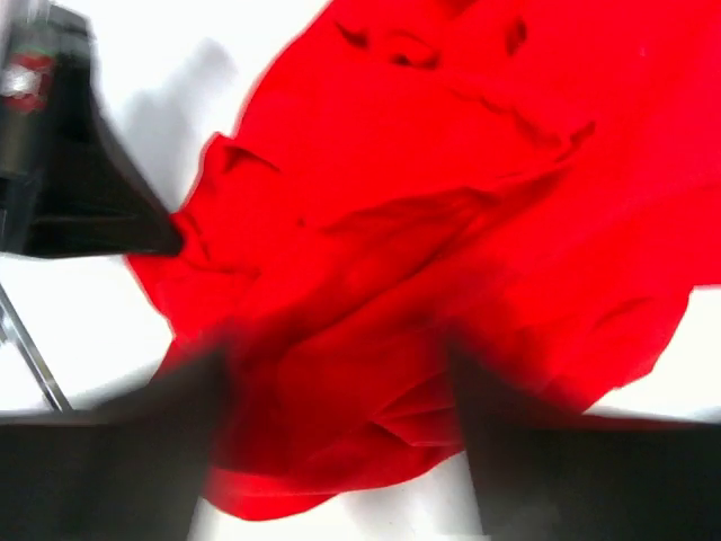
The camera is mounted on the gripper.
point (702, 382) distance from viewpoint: 19.1 centimetres
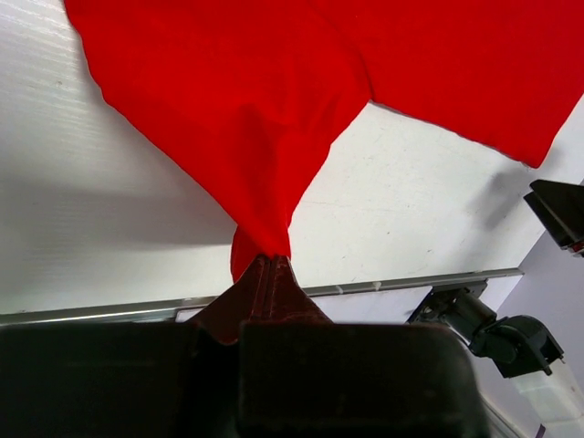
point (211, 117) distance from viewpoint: 19.9 centimetres
